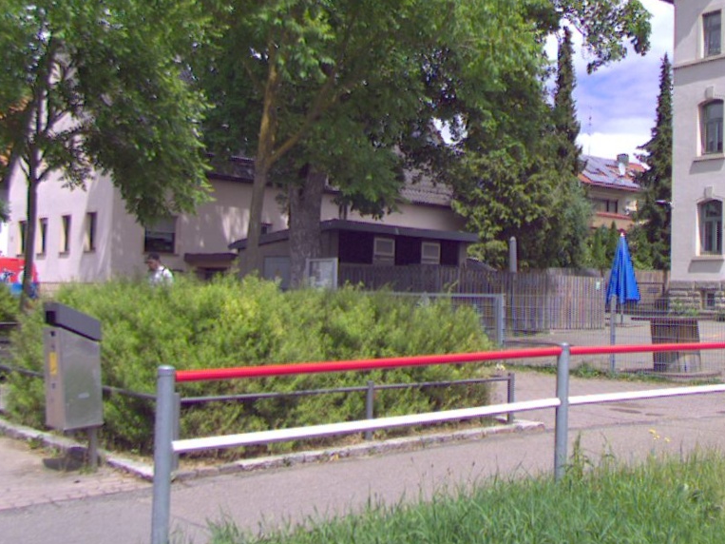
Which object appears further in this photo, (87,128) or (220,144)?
(220,144)

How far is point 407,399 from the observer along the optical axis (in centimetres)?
810

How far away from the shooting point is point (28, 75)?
1277 centimetres

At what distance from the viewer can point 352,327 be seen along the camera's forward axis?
308 inches

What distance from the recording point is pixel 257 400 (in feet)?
23.7

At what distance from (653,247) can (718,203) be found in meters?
10.6

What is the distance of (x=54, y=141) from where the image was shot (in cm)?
1267

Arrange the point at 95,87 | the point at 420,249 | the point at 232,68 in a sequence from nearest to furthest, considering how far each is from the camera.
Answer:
the point at 232,68 < the point at 95,87 < the point at 420,249

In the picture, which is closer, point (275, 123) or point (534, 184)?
point (275, 123)

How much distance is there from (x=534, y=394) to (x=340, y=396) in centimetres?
522

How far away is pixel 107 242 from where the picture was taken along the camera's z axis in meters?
29.9

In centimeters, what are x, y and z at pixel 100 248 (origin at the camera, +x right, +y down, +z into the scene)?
(-826, -71, 3029)

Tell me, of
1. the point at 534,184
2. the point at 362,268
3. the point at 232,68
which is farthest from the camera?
the point at 534,184

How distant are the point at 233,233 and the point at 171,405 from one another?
85.2ft

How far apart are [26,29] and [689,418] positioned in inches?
361

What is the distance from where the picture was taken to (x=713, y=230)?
3649cm

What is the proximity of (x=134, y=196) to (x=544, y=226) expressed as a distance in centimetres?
2749

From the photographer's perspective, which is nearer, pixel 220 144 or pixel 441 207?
pixel 220 144

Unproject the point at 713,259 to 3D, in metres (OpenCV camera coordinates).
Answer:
(13.44, -0.49, 35.50)

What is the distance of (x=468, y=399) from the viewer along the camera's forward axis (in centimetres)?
872

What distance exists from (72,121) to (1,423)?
5.64 m

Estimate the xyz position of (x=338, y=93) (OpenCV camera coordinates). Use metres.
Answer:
(-0.22, -1.65, 9.05)

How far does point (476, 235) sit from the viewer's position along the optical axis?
37.1 meters
